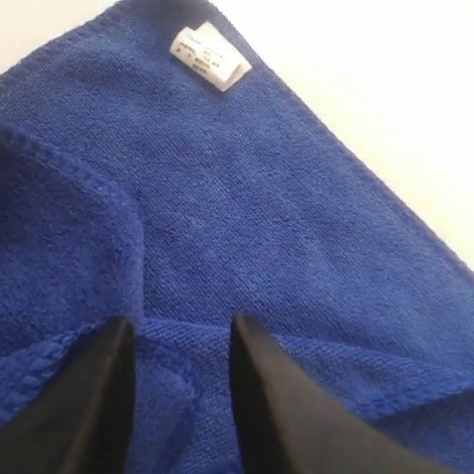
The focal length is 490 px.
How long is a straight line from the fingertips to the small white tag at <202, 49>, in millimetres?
Close to 117mm.

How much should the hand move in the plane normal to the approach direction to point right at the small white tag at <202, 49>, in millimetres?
The sideways and vertical offset from the gripper's axis to the small white tag at <202, 49> is 9mm to the right and 66mm up.

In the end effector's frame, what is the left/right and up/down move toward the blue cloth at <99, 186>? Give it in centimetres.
The alignment correction needed for the blue cloth at <99, 186> in the end effector's frame is 2.5cm to the left and 2.8cm up.

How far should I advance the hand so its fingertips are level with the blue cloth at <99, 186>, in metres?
Approximately 0.047m.

